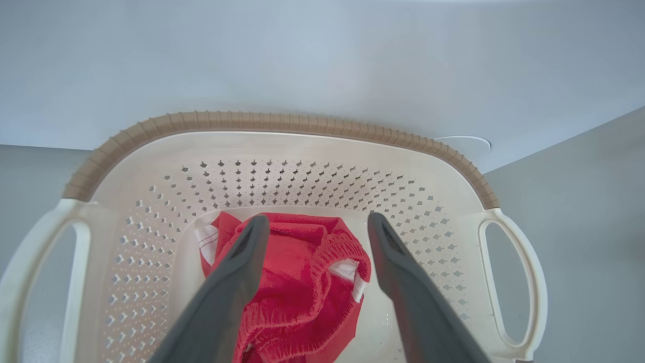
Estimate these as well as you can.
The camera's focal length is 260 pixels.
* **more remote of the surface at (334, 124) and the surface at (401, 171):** the surface at (401, 171)
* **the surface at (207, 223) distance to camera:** 0.249 m
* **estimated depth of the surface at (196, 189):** 0.210 m
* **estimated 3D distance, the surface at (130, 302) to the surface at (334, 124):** 0.192 m
